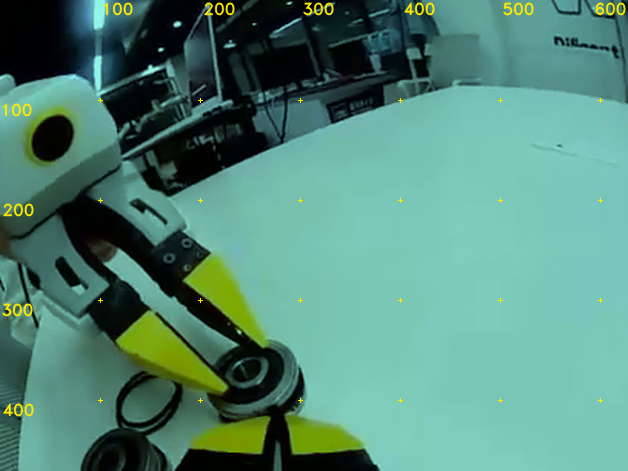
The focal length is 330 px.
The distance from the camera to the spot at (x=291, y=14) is 342.2 centimeters.
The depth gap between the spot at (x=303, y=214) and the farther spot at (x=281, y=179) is 12.1 centimeters.
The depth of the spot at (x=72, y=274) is 12.1 centimeters.
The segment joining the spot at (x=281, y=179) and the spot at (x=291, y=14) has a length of 404.3 centimeters.
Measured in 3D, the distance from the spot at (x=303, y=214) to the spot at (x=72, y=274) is 21.5 centimeters.
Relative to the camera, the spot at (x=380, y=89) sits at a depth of 208.5 centimeters.
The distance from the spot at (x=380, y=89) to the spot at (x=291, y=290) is 220.8 centimeters.
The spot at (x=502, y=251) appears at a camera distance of 18.2 centimeters.
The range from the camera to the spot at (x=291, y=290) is 20.6 centimeters.
